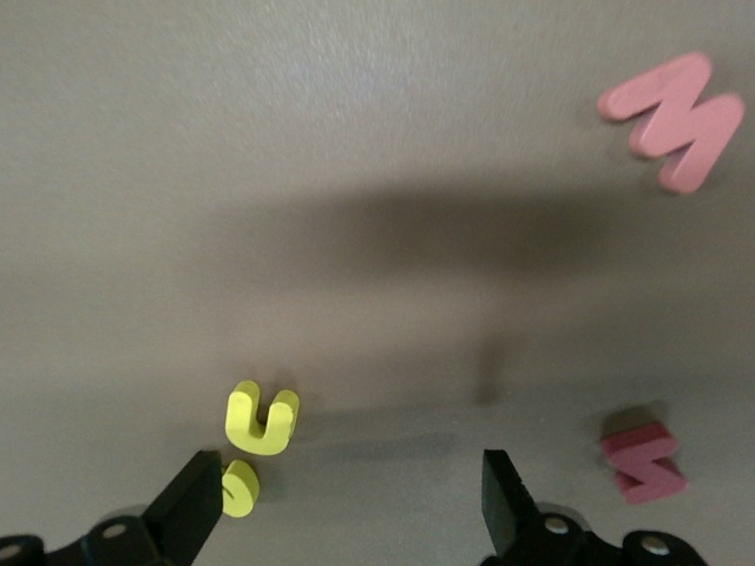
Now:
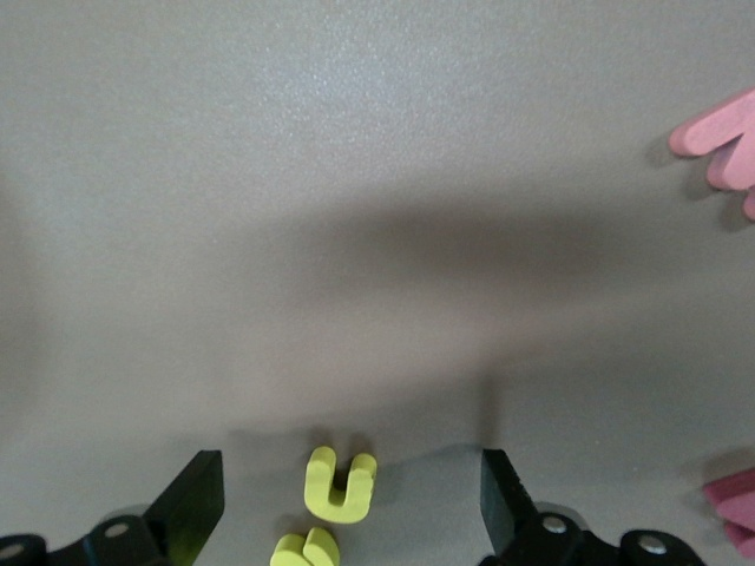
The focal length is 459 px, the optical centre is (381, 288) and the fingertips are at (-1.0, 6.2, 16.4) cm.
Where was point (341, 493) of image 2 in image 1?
[261, 426]
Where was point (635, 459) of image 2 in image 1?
[542, 411]
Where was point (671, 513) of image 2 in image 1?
[571, 463]
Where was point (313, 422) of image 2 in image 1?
[239, 356]
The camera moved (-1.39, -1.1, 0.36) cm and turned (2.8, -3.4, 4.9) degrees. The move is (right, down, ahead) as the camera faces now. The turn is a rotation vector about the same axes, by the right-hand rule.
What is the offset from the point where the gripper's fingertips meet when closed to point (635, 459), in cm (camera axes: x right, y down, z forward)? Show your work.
Match in image 1: (542, 411)
Lens distortion: small
Without the rotation = (542, 411) rotated by (-2.8, 3.4, -4.9) degrees = (587, 423)
Disparity in x = 587 - 635 = -48 px
Pixels from centre = 587 - 381 = 206 px
Depth = (focal length * move right - pixels from centre * move ahead) / disparity = (459 * (-1.39) - 206 * 0.36) / (-48) = (-638.01 - 74.16) / (-48) = -712.17 / (-48) = 14.8 cm
Right of the camera = (x - centre x) * depth / focal length = (635 - 381) * 14.8 / 459 = 8.2 cm
Down from the camera = (y - centre y) * depth / focal length = (459 - 288) * 14.8 / 459 = 5.5 cm
Offset = (right, down, depth) - fingertips = (8.2, 5.5, 14.8) - (-1.0, 6.2, 16.4) = (9.2, -0.7, -1.6) cm
Is that point where the fingertips would close? no
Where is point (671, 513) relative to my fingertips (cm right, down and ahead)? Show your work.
Match in image 1: (571, 463)
Lens distortion: small
Without the rotation = (571, 463) rotated by (-2.8, 3.4, -4.9) degrees = (624, 476)
Disparity in x = 624 - 671 = -47 px
Pixels from centre = 624 - 381 = 243 px
Depth = (focal length * move right - pixels from centre * move ahead) / disparity = (459 * (-1.39) - 243 * 0.36) / (-47) = (-638.01 - 87.48) / (-47) = -725.49 / (-47) = 15.4 cm
Right of the camera: about 9.9 cm
Down from the camera: about 7.7 cm
Offset = (right, down, depth) - fingertips = (9.9, 7.7, 15.4) - (-1.0, 6.2, 16.4) = (10.9, 1.5, -1.0) cm
Is that point where the fingertips would close? no
